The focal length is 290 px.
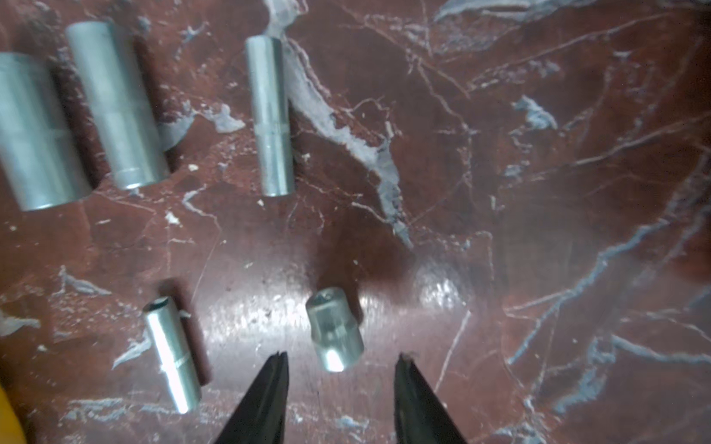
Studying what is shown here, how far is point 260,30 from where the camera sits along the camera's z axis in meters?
0.093

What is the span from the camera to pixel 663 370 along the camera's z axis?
128 millimetres

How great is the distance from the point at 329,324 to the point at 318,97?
0.258ft

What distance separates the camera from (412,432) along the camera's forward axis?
0.078 m

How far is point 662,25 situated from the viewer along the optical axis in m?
0.093

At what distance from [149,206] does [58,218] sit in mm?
41

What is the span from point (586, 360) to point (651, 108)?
0.301 ft

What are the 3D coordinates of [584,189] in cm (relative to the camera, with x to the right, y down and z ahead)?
(8.1, -1.1, 10.8)

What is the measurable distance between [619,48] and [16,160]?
19.8 centimetres

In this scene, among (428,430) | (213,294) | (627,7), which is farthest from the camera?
(213,294)

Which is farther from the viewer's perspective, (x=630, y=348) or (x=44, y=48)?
(x=630, y=348)

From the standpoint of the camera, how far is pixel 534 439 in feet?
0.458

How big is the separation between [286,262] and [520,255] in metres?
0.091

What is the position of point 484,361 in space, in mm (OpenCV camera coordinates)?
(53, 54, 129)

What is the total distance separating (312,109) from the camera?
0.100 metres

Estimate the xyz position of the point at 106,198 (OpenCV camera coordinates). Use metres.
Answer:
(-0.100, -0.009, 0.110)

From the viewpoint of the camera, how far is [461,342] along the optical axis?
126mm

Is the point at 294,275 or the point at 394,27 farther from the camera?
the point at 294,275

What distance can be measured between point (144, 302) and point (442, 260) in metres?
0.127

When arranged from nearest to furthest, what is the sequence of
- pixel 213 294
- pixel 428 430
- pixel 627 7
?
pixel 428 430 → pixel 627 7 → pixel 213 294

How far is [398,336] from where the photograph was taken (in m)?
0.126

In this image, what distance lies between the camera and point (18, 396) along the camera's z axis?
0.139 m

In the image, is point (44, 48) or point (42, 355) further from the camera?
point (42, 355)
